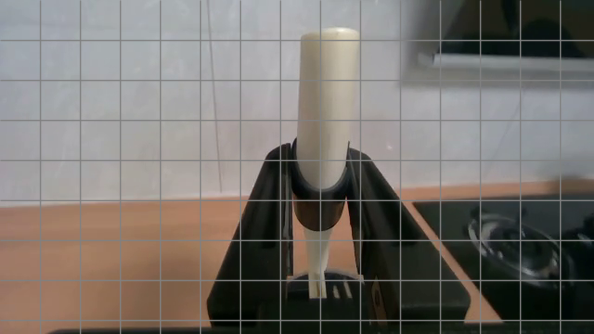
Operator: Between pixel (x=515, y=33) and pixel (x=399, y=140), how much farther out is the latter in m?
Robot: 0.227 m.
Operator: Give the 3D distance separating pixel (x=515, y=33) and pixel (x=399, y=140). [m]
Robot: 0.333 m.
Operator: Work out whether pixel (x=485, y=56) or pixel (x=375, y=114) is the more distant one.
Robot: Pixel (x=375, y=114).
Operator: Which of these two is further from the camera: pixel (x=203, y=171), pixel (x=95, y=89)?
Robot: Pixel (x=203, y=171).
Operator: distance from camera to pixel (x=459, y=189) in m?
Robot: 0.915 m.
